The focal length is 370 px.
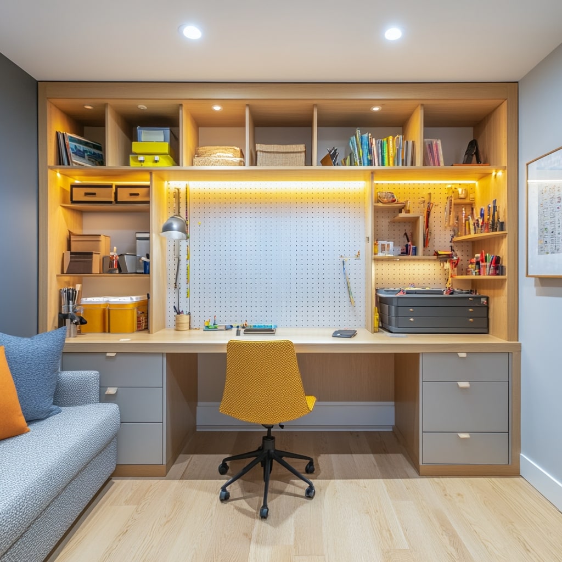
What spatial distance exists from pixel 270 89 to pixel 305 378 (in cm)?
215

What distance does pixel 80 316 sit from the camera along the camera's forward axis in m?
2.51

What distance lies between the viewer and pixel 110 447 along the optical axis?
86.2 inches

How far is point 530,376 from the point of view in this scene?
2264 mm

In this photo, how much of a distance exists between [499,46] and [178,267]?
2515 millimetres

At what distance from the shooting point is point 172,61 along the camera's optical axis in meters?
2.24

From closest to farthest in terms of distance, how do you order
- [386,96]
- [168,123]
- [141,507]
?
[141,507] → [386,96] → [168,123]

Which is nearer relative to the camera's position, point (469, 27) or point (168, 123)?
point (469, 27)

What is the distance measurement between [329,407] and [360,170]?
1.84m

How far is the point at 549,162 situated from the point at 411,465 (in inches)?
79.2

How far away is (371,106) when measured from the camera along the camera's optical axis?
2.56 meters

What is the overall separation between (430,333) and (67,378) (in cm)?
230

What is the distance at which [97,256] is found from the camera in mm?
2668

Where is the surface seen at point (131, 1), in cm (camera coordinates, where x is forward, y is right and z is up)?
(173, -69, 129)

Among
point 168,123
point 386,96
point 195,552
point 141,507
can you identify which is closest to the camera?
point 195,552

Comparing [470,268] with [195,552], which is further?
[470,268]

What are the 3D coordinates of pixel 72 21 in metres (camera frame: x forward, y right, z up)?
(1.87, -1.04, 1.30)

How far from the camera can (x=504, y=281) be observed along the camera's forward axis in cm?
245

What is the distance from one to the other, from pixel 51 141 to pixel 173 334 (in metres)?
1.55

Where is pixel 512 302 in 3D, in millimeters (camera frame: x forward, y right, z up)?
(2402, 1494, -136)

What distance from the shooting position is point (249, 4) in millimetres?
1734

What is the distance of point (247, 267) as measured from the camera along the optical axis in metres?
2.98
